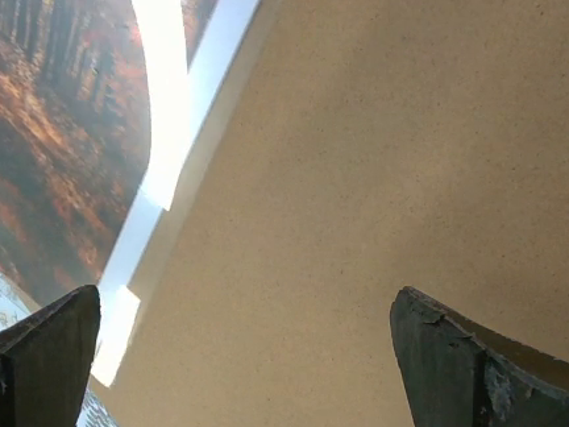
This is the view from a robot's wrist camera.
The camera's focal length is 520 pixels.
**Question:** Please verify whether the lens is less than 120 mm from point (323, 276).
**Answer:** nope

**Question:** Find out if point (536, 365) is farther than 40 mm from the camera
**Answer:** yep

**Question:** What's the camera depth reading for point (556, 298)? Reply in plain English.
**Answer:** Around 167 mm.

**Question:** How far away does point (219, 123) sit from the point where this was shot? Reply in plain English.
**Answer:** The depth is 224 mm.

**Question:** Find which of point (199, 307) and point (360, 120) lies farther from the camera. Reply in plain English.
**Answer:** Point (199, 307) lies farther out.

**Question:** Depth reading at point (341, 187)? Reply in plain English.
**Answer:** About 199 mm.

